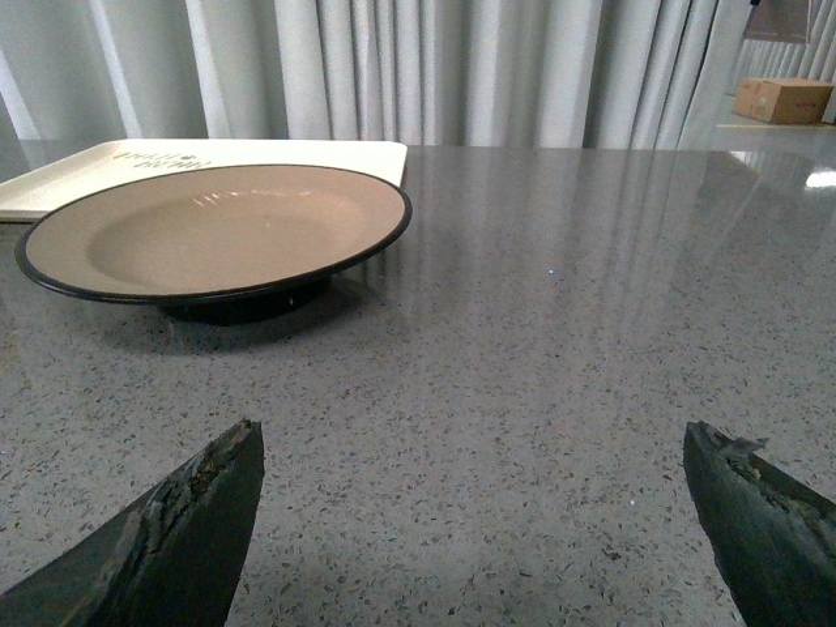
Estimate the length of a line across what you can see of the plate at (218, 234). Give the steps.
Actual size ≈ 22.3 cm
Opposite edges: (16, 257), (411, 213)
Apparent size = √((411 - 16)² + (257 - 213)²) = 397 px
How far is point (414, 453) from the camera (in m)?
0.22
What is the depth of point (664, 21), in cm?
63.1
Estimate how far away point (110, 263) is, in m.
0.32
